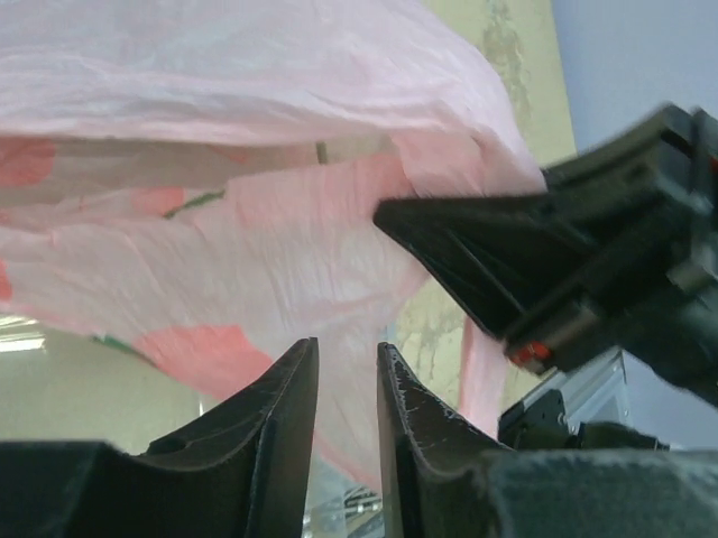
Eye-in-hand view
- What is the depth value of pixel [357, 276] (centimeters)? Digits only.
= 24.8
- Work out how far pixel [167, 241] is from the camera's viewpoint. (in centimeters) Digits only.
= 26.2
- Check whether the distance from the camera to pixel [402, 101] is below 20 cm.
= yes
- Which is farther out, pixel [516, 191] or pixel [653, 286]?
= pixel [516, 191]
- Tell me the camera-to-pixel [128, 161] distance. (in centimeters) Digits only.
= 27.2
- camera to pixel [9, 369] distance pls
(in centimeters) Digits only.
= 25.4
